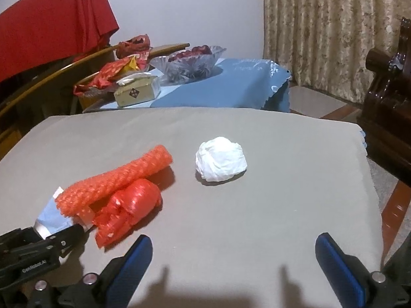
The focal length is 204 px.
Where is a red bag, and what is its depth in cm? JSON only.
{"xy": [128, 211], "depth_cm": 17.7}
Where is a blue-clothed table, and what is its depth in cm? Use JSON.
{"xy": [234, 84], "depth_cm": 53.6}
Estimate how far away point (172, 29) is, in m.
1.389
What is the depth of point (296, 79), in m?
2.022
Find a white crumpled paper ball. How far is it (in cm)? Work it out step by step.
Position in the image: (221, 163)
Edges: (196, 168), (243, 151)
Size in pixels = √((243 − 196)² + (168 − 151)²) = 50 px
Actual size ≈ 5.8 cm
Depth = focal length × actual size / size in pixels = 204 × 5.8 / 50 = 23.7 cm
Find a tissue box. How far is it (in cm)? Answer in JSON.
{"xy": [136, 93], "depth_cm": 47.1}
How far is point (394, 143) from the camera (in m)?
0.833
